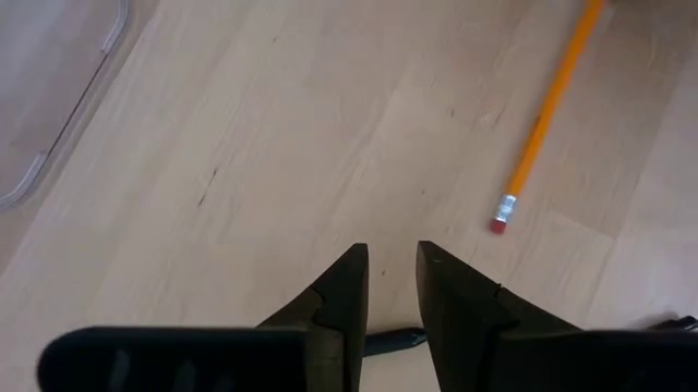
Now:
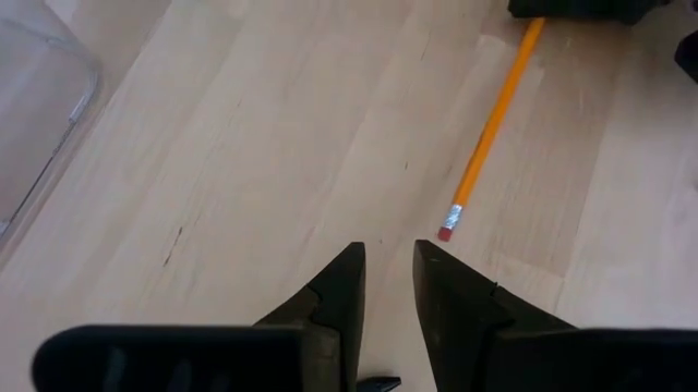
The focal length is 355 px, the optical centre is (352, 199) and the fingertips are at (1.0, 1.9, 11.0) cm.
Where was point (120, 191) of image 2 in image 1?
[154, 128]
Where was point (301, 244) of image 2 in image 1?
[337, 194]
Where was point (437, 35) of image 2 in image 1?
out of view
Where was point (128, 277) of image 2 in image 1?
[163, 215]
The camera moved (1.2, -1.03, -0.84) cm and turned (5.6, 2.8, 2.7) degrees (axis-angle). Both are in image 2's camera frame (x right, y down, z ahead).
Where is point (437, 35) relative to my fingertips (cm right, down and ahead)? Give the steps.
Match in image 1: out of view, so can't triangulate
Depth by eye ≈ 22.6 cm
Right of the camera ≈ 5.5 cm
Down from the camera ≈ -10.6 cm
From the fingertips = (right, down, depth) - fingertips = (5.5, -10.6, 22.6) - (1.0, 1.9, 11.0) = (4.5, -12.5, 11.6) cm
Between the fingers? no
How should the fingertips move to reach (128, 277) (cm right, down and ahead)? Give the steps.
Match in image 1: (163, 215)
Lens distortion: small, but the parallax is too slight for a reliable depth
Depth by eye ≈ 17.7 cm
Right of the camera = (x - centre x) * depth / focal length = (128 - 352) * 17.7 / 355 = -11.2 cm
Down from the camera = (y - centre y) * depth / focal length = (277 - 199) * 17.7 / 355 = 3.9 cm
From the fingertips = (right, down, depth) - fingertips = (-11.2, 3.9, 17.7) - (1.0, 1.9, 11.0) = (-12.2, 2.0, 6.7) cm
Between the fingers? no
